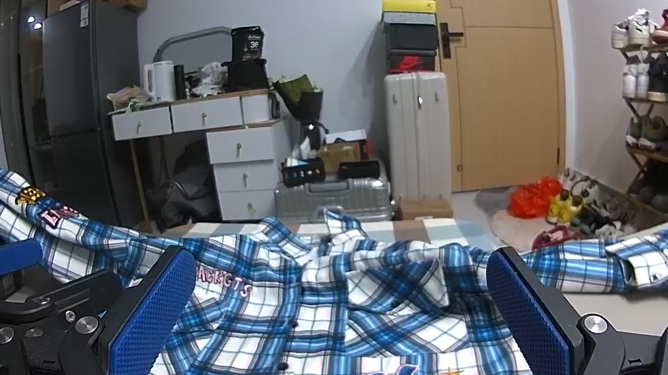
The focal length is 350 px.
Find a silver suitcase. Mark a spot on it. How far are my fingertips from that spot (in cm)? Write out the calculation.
Where the fingertips would meet: pixel (345, 242), depth ≈ 12.9 cm
Silver suitcase: pixel (418, 96), depth ≈ 149.1 cm
Forward = object depth - fingertip depth = 149.1 - 12.9 = 136.2 cm
Right of the fingertips ≈ 33.1 cm
Down from the fingertips ≈ -25.3 cm
Distance = √(forward² + right² + down²) = √(136.2² + 33.1² + (-25.3)²) = 142.4 cm
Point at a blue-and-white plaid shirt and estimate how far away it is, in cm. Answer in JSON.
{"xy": [349, 360], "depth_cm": 30.4}
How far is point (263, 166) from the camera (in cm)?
160.2
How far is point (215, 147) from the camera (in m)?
1.596
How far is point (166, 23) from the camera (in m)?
1.881
